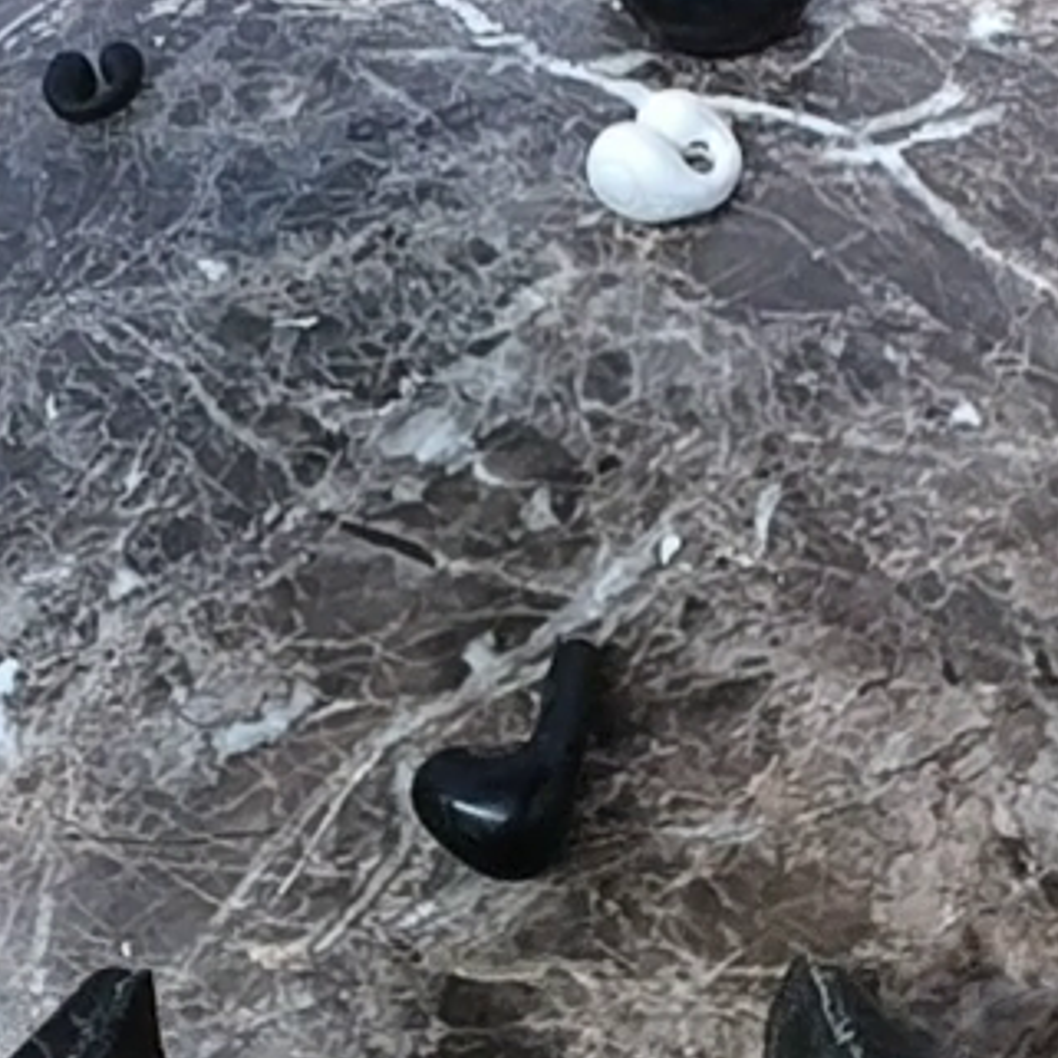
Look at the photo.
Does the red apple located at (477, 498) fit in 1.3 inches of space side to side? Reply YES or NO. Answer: I can't spot any red apple.
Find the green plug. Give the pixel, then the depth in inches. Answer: I don't see any green plug in this image.
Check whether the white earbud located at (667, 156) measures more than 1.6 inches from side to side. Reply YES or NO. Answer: NO
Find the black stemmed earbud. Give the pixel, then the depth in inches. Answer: (512, 786), 4.6 inches
